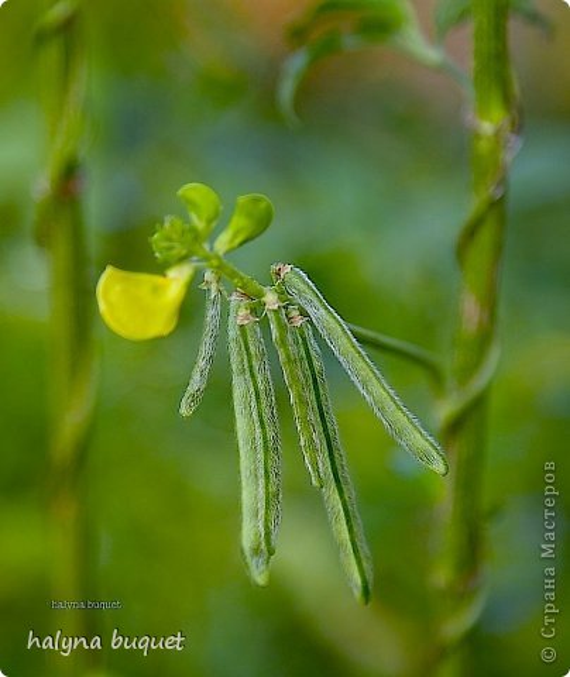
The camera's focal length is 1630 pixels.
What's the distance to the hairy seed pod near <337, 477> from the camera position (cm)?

27.6 centimeters

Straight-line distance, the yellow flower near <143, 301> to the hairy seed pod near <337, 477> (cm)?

5.2 centimeters

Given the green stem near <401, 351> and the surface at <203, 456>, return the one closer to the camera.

The green stem near <401, 351>

